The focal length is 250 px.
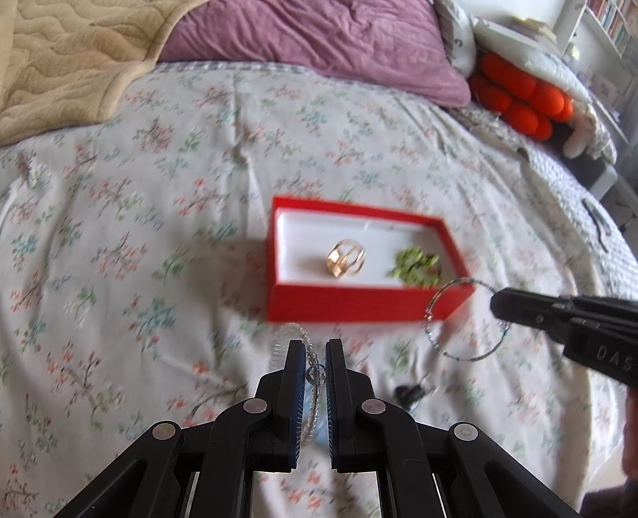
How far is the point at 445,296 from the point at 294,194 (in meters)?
0.198

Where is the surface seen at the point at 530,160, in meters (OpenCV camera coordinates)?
(0.468, -0.235, 0.487)

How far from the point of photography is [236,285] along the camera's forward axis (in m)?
0.246

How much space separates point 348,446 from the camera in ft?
0.220

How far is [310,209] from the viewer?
0.264 m

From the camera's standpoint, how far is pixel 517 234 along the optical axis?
407 mm

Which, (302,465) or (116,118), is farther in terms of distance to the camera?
(116,118)

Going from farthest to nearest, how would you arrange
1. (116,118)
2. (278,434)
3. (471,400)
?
(116,118)
(471,400)
(278,434)

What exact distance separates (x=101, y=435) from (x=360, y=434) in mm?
198

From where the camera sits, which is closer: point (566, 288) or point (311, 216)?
point (311, 216)

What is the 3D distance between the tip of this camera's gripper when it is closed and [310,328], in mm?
111

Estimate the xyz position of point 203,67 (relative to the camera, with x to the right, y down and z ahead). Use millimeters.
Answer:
(-208, -358, 401)

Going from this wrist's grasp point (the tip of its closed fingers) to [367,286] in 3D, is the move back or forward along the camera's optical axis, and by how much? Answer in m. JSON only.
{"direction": "forward", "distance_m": 0.080}

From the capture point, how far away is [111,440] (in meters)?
0.139

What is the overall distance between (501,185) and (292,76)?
443mm

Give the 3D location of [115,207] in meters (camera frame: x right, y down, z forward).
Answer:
(-0.217, -0.063, 0.249)

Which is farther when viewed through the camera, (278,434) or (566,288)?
(566,288)

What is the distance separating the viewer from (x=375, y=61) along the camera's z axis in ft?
1.781

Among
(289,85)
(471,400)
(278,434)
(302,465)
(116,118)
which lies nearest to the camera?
(278,434)

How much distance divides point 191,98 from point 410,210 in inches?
13.89

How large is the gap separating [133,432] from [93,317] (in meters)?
0.102

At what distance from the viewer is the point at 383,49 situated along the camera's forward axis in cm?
53.7

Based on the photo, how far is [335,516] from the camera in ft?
0.501

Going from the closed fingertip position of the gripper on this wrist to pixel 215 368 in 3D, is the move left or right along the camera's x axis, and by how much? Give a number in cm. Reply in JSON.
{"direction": "left", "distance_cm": 7.7}

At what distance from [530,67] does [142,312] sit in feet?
3.314

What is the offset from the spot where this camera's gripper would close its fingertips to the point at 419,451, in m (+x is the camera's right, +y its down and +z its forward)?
(0.025, 0.011, -0.072)

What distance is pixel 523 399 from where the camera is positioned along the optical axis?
238 millimetres
